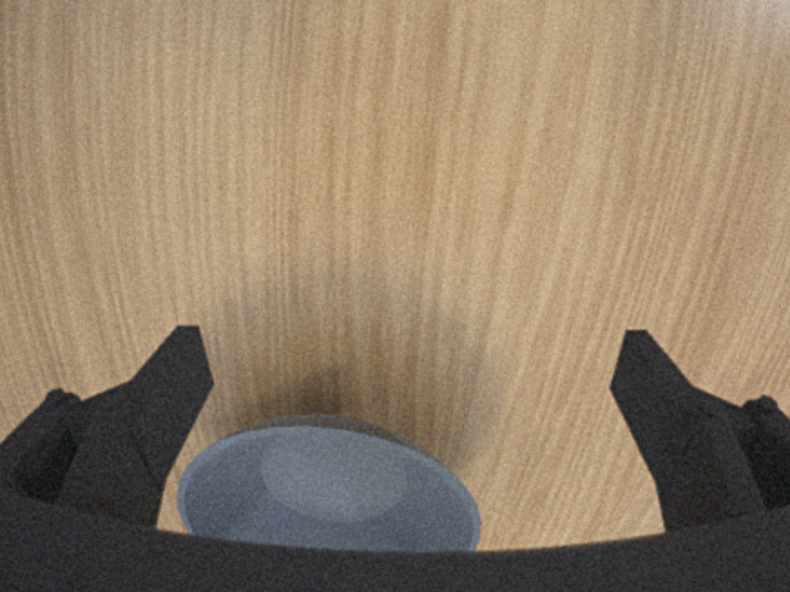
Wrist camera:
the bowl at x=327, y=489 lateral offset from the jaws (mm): 39 to the left
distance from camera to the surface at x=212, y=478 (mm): 173
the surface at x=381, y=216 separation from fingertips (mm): 56
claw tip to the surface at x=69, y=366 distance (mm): 162
